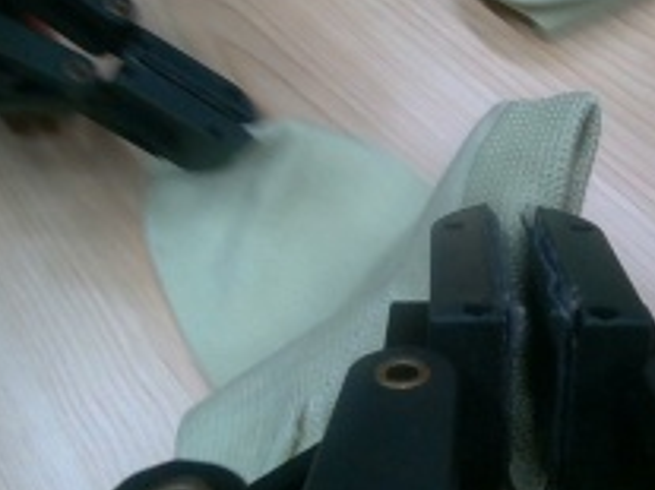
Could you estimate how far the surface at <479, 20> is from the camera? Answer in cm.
23.2

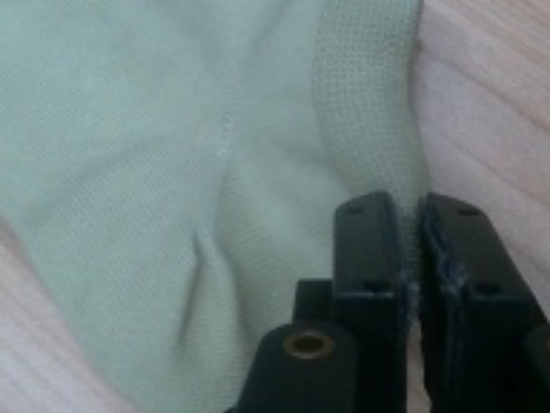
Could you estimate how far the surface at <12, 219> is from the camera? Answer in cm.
12.8

